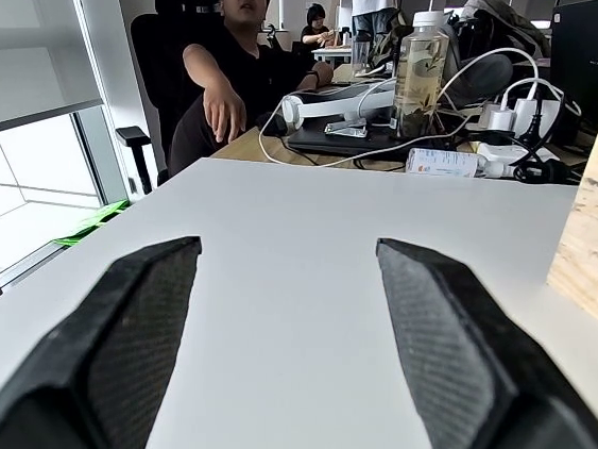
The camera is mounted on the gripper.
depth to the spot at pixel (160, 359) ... 7.1 cm.
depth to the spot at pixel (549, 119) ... 53.5 cm.
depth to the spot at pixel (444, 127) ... 62.4 cm.
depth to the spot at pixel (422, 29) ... 50.7 cm.
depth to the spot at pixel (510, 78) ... 60.6 cm.
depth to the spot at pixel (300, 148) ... 63.2 cm.
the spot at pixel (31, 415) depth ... 4.5 cm.
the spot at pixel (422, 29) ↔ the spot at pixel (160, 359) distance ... 58.6 cm.
